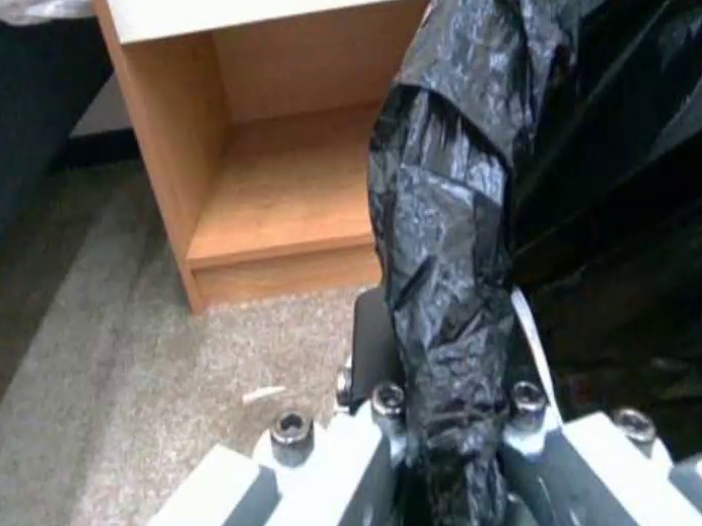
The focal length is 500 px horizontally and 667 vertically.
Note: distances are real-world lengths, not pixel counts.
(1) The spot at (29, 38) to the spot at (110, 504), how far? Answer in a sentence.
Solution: Going straight from the spot at (29, 38) to the spot at (110, 504) covers 37.8 centimeters.
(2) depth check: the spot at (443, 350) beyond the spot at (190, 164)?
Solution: No
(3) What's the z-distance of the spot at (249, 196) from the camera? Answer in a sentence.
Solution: In this image, the depth of the spot at (249, 196) is roughly 71.9 centimeters.
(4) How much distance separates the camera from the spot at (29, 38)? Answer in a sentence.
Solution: Along the camera's viewing axis, the spot at (29, 38) is 54.4 centimeters out.
